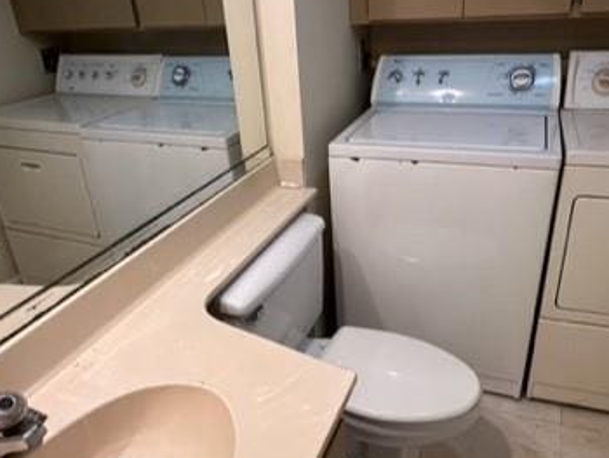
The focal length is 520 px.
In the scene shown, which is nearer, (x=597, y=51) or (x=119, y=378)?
(x=119, y=378)

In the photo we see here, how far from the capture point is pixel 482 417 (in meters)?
1.86

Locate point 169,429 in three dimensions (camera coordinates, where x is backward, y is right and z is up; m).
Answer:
(-0.92, -0.24, -0.36)

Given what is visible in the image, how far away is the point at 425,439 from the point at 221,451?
0.69m

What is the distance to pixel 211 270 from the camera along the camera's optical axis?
1.24m

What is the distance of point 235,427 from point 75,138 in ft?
2.69

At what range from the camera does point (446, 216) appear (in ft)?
5.43

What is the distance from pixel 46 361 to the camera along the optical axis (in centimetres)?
93

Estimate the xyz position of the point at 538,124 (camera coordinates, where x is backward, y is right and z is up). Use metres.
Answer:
(-1.74, 0.79, 0.35)

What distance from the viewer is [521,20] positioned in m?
1.98

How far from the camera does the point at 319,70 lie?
1690mm

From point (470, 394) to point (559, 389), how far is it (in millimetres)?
684

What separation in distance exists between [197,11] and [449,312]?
1.28m

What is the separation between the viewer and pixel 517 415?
1.85 meters

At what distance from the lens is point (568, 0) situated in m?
1.70

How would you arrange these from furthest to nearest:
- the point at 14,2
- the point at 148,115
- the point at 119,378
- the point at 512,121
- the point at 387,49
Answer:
the point at 387,49 → the point at 512,121 → the point at 148,115 → the point at 14,2 → the point at 119,378

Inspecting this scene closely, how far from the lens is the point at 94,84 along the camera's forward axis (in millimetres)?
1408

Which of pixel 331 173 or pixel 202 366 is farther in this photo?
pixel 331 173

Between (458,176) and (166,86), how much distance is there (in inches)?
36.8

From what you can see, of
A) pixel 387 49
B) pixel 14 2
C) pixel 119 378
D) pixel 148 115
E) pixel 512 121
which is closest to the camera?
pixel 119 378

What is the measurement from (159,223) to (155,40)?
70 centimetres

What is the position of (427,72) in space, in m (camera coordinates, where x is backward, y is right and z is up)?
(-2.06, 0.48, 0.61)
